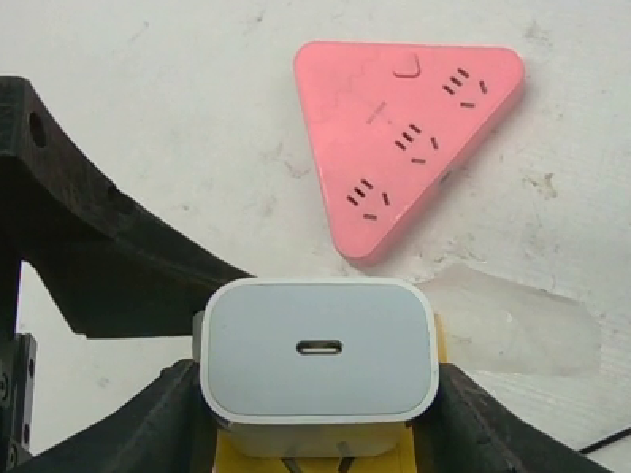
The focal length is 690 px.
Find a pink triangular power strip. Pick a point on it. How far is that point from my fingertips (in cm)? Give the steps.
Where the fingertips would meet: pixel (313, 372), depth ≈ 14.9 cm
Pink triangular power strip: pixel (405, 105), depth ≈ 39.6 cm
Ahead = object depth - fingertip depth = 39.6 - 14.9 = 24.7 cm
Right of the fingertips ≈ 4.7 cm
Down from the fingertips ≈ -12.3 cm
Straight-line distance = √(ahead² + right² + down²) = √(24.7² + 4.7² + (-12.3)²) = 28.0 cm
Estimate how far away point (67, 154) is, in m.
0.161
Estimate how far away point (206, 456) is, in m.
0.133
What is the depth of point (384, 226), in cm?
39.2
